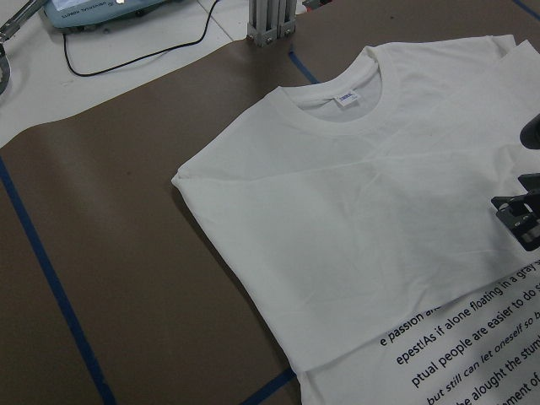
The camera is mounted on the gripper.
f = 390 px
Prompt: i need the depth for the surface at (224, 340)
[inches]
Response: Roughly 15.1 in

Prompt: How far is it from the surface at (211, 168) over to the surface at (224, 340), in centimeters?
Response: Roughly 19.9 cm

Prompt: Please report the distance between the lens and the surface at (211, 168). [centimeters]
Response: Roughly 47.2 cm

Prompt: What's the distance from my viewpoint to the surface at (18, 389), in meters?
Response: Roughly 0.356 m

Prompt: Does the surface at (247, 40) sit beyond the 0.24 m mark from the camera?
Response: Yes

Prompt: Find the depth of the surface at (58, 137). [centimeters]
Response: Roughly 48.2 cm

